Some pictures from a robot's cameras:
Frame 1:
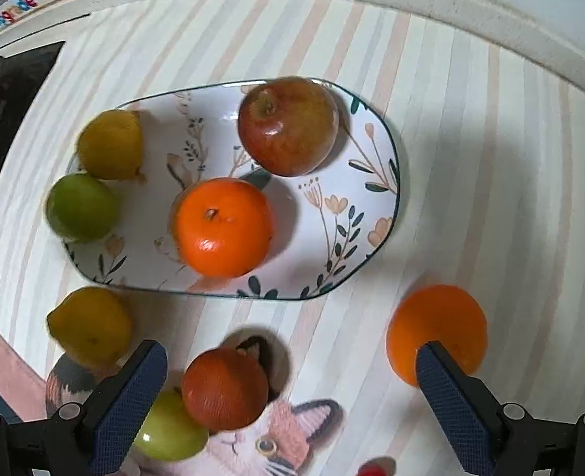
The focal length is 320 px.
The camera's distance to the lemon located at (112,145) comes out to 203 mm.
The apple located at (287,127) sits 172 mm from the camera.
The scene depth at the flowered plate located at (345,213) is 211 mm.
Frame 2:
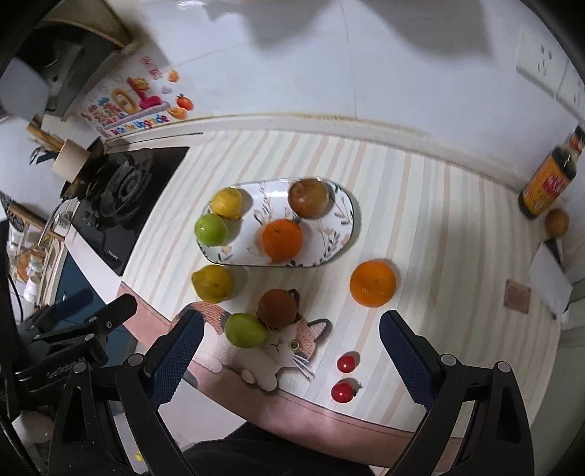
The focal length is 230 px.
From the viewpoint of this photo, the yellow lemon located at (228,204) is 366 mm away.
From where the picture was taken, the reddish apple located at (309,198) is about 322 mm away.
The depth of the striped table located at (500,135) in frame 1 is 214 mm.
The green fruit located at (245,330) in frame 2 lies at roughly 291 mm from the camera.
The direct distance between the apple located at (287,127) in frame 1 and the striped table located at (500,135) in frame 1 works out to 180 mm.
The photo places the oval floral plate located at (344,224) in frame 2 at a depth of 341 mm.
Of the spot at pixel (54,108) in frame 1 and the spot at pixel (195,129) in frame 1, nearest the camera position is the spot at pixel (195,129) in frame 1.
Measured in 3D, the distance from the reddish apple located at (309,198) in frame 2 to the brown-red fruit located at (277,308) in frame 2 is 161 mm.
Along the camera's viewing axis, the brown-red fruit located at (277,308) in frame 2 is 292 mm out.
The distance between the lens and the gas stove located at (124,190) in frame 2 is 552 mm.
